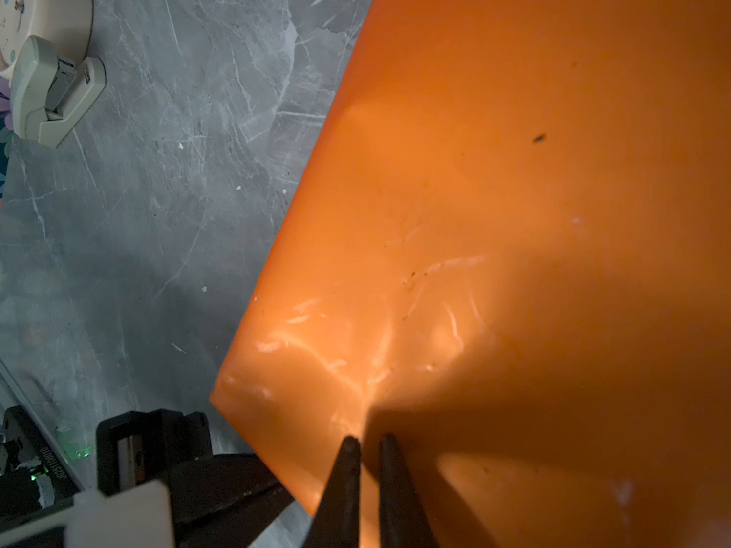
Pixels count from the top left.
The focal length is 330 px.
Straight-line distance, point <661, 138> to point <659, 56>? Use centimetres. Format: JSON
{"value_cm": 1.6}
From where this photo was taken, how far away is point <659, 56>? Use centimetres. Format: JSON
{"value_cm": 6.6}
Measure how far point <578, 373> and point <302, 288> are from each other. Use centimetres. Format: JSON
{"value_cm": 7.6}
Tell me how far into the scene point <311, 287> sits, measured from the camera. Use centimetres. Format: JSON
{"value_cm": 10.4}
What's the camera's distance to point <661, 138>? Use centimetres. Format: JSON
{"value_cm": 6.6}
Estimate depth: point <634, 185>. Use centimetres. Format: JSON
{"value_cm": 6.7}
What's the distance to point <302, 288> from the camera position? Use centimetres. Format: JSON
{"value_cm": 10.5}
